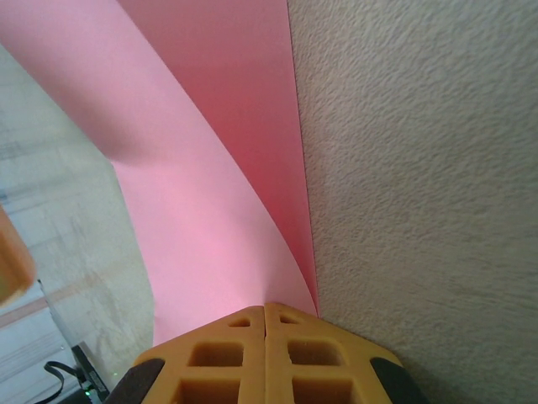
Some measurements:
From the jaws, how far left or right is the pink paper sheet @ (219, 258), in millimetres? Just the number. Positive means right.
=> -15
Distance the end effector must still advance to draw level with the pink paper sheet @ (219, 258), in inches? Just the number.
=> 0.5
